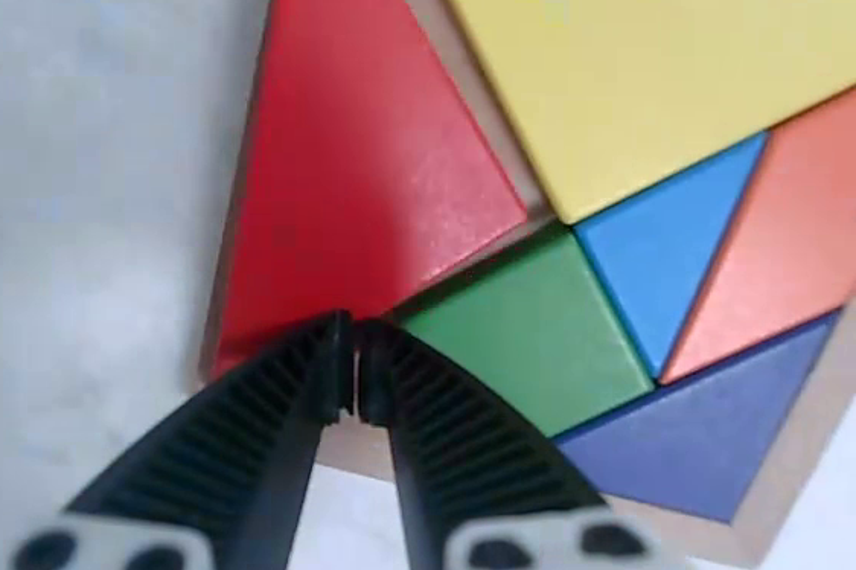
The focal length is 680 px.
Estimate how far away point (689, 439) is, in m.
0.128
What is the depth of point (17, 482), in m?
0.145
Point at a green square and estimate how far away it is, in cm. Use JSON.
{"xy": [529, 331], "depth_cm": 12.2}
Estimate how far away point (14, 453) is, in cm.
14.3
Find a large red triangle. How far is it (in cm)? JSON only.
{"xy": [355, 177], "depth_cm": 11.4}
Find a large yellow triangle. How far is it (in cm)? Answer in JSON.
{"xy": [628, 26], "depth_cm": 10.5}
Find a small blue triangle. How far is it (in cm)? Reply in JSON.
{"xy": [660, 247], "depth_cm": 11.6}
